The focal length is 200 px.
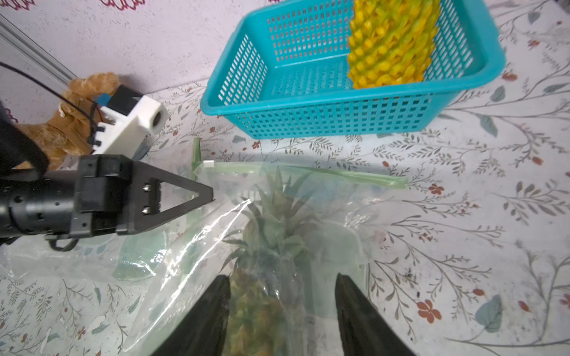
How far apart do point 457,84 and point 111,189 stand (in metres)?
0.322

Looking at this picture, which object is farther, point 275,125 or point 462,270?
point 275,125

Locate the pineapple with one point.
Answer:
[265, 305]

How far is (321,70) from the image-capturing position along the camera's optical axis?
0.415 m

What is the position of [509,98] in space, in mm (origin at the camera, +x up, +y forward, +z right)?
(97, 270, 308)

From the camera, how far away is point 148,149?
474 mm

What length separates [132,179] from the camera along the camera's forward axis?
19.0cm

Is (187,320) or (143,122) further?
(143,122)

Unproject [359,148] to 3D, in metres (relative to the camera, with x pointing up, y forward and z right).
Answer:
(0.037, 0.304, 0.118)

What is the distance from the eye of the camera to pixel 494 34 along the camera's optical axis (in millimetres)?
197

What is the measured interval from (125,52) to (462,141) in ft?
2.608

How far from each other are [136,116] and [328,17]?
36.5cm

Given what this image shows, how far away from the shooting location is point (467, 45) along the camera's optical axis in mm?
219

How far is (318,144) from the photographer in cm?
33.3

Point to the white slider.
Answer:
[208,163]

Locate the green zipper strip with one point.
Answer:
(308, 171)

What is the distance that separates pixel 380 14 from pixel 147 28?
0.556 metres

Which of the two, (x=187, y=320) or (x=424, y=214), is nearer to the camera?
(x=187, y=320)

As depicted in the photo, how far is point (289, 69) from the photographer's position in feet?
1.473

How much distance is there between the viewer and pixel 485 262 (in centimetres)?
20.0
